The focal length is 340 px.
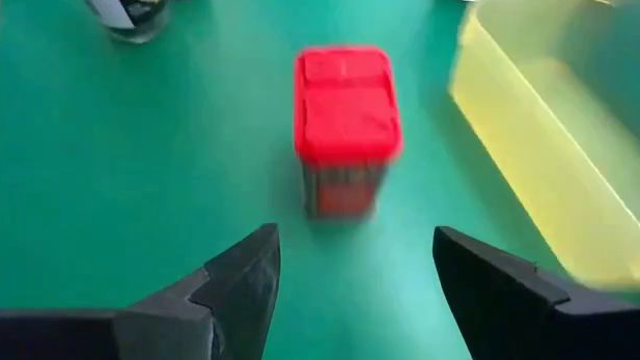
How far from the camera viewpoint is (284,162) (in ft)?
0.748

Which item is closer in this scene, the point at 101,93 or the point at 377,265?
the point at 377,265

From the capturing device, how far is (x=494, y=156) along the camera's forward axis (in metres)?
0.220

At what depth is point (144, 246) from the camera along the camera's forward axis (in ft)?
0.657

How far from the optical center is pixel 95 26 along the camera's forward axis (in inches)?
11.43

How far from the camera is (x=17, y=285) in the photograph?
18.8 cm

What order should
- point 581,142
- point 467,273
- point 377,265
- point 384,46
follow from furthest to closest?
1. point 384,46
2. point 581,142
3. point 377,265
4. point 467,273

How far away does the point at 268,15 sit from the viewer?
29.7 centimetres

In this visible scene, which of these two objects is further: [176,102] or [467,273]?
[176,102]

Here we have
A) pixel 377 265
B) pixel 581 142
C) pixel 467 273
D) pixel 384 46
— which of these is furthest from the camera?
pixel 384 46

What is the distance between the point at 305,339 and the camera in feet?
0.577

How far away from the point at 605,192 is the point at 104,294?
25.8 cm

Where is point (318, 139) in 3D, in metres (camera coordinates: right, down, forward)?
(0.000, -0.015, 0.126)

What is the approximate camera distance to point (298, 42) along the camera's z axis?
0.923 ft

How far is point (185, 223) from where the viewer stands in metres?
0.208

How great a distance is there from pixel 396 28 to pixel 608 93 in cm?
17.1

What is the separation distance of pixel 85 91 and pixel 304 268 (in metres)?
0.216

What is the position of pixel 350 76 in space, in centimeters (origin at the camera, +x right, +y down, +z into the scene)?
(1.3, -4.5, 14.4)

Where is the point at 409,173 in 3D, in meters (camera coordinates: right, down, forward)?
(0.060, -0.004, 0.223)

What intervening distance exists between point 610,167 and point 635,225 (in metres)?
0.109

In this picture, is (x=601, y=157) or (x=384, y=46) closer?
(x=601, y=157)

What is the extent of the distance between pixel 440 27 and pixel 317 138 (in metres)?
0.226

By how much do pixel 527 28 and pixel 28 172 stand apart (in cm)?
36.0
